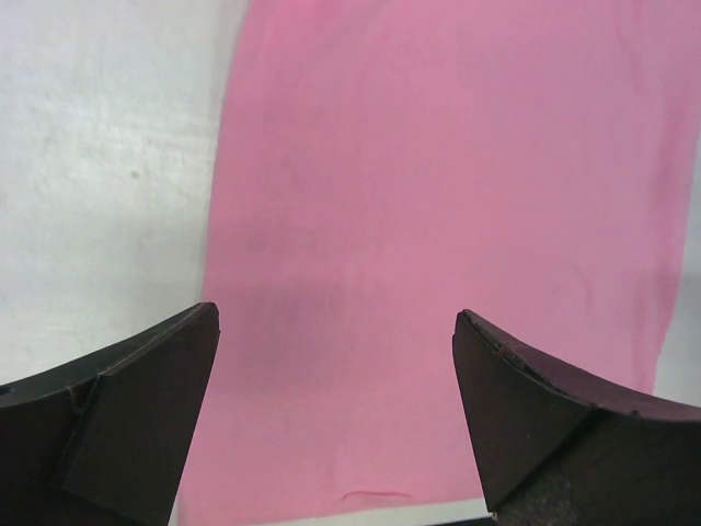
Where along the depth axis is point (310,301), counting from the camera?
approximately 31.1 cm
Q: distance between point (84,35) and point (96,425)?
approximately 25.0 cm
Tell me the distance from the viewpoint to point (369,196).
approximately 31.5 cm
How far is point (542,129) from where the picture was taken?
approximately 36.2 cm
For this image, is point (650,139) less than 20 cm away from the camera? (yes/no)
no
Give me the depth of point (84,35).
approximately 24.1 cm
